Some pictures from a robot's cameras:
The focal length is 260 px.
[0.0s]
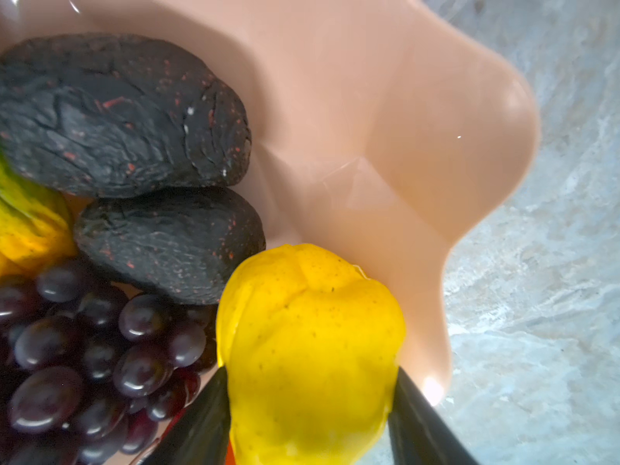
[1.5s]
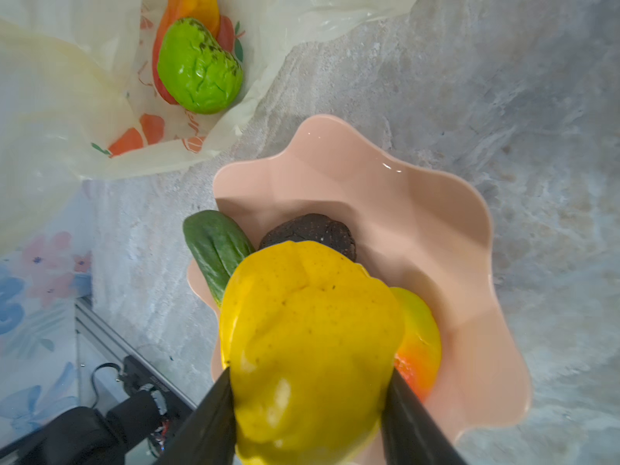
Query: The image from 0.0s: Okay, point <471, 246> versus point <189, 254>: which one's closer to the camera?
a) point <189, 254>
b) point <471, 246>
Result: a) point <189, 254>
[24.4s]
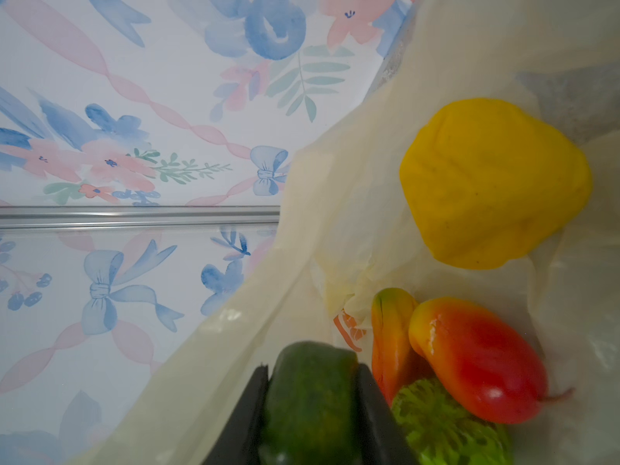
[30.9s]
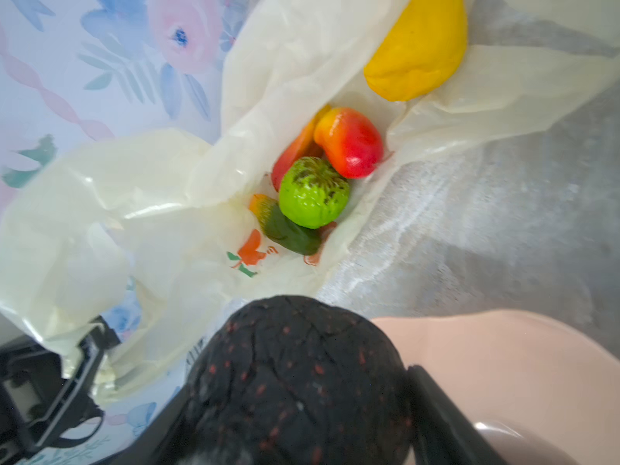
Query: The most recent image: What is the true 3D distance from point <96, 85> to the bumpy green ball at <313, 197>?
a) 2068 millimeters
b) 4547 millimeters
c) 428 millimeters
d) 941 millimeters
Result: c) 428 millimeters
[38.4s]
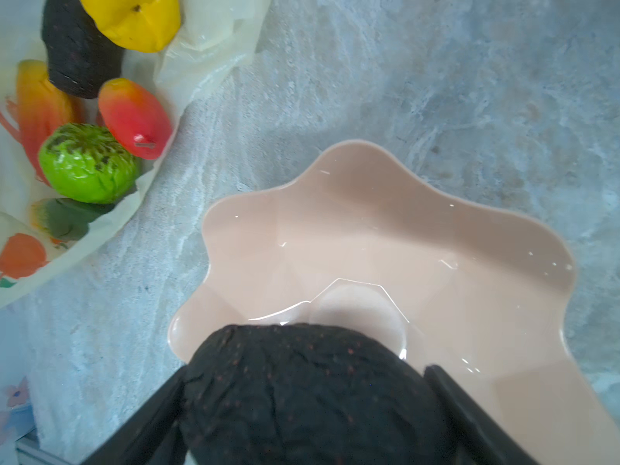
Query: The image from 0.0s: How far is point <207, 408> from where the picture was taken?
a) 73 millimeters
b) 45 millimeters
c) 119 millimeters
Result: a) 73 millimeters
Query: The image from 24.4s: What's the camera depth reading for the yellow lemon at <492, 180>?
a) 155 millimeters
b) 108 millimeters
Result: b) 108 millimeters
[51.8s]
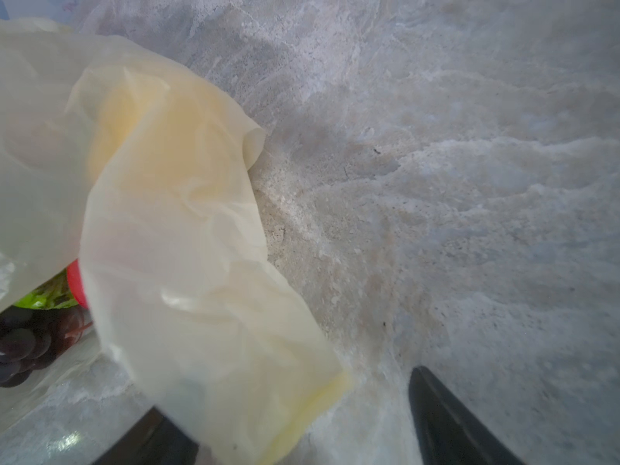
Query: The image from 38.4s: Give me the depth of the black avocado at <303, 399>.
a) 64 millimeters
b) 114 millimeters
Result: a) 64 millimeters
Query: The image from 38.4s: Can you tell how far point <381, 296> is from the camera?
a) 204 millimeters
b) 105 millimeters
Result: a) 204 millimeters
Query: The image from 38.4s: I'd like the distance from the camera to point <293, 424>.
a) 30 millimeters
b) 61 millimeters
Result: b) 61 millimeters
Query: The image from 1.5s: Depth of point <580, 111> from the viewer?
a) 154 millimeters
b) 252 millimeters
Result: a) 154 millimeters
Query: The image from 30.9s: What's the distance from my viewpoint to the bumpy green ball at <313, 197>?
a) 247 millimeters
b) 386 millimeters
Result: a) 247 millimeters
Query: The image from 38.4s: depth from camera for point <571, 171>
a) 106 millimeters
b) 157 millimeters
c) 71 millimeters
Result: b) 157 millimeters
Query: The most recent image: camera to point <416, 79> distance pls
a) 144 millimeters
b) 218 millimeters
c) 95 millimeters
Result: a) 144 millimeters
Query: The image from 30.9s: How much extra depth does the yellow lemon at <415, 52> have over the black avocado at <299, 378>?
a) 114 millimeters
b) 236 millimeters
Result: a) 114 millimeters
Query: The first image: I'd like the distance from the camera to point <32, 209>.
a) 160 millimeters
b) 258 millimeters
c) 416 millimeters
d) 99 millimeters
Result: d) 99 millimeters
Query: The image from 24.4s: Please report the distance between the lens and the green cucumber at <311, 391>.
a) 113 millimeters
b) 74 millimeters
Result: b) 74 millimeters
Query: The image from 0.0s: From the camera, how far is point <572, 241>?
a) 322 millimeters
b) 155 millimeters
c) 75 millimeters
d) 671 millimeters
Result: b) 155 millimeters
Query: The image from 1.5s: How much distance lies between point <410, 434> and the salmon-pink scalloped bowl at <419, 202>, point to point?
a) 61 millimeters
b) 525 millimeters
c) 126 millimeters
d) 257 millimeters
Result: c) 126 millimeters
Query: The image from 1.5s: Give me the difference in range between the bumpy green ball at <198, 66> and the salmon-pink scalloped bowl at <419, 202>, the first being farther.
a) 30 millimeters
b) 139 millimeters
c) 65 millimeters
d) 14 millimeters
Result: c) 65 millimeters
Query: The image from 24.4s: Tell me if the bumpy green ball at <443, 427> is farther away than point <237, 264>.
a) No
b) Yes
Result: a) No
